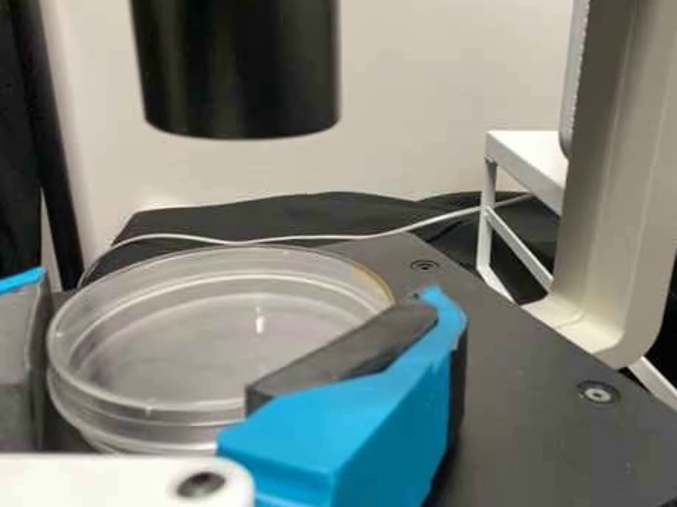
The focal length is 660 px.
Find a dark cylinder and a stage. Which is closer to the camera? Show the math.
Dark cylinder: pixel (235, 15), depth: about 12.8 cm
Stage: pixel (543, 442), depth: about 16.9 cm
Depths: 12.8 < 16.9
Closer: dark cylinder
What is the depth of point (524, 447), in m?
0.167
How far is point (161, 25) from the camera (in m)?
0.129
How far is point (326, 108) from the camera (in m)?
0.147
